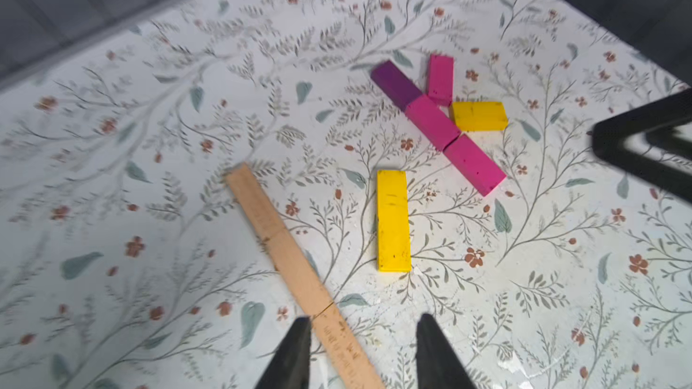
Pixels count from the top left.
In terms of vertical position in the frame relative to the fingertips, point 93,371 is further down.
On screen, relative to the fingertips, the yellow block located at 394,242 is higher.
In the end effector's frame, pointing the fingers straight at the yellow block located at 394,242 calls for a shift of 3.0 centimeters right and 11.3 centimeters down.
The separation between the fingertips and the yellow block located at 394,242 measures 19.8 centimeters.
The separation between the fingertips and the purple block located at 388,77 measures 30.2 centimeters.
